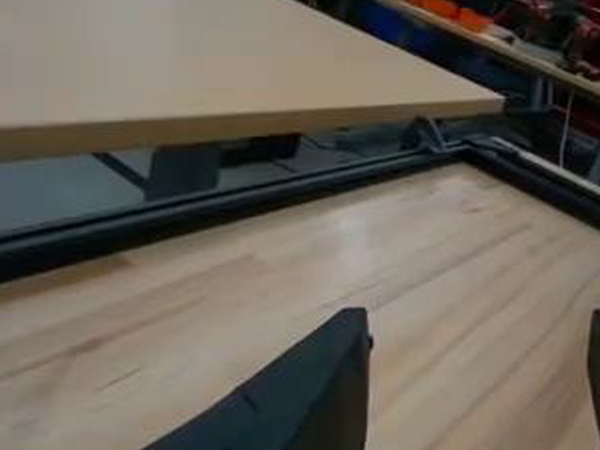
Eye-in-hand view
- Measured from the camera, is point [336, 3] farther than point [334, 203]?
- Yes
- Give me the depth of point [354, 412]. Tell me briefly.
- The photo places point [354, 412] at a depth of 8.8 centimetres.
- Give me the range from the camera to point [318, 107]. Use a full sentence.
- From the viewpoint of this photo, point [318, 107] is 69.0 centimetres away.
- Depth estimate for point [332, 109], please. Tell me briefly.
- Along the camera's viewing axis, point [332, 109] is 70.8 centimetres out.
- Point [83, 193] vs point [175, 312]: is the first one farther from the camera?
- Yes
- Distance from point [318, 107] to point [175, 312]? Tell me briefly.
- The Euclidean distance from point [175, 312] to point [318, 107] measures 35.8 centimetres.
